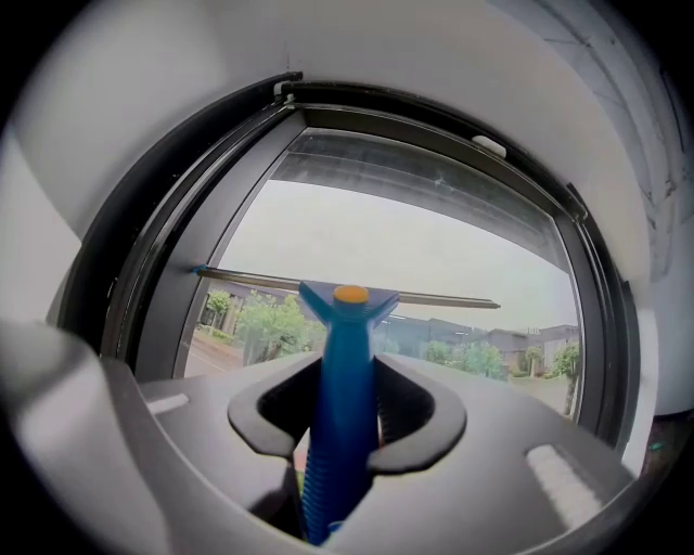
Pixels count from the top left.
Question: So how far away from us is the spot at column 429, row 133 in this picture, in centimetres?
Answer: Approximately 23.8 cm.

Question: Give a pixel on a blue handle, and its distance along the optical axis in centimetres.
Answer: column 345, row 401, 7.3 cm

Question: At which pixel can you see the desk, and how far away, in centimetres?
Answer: Not found.

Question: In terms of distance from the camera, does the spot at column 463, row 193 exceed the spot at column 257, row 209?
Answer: Yes.

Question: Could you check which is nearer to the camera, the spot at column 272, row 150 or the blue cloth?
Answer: Not found.

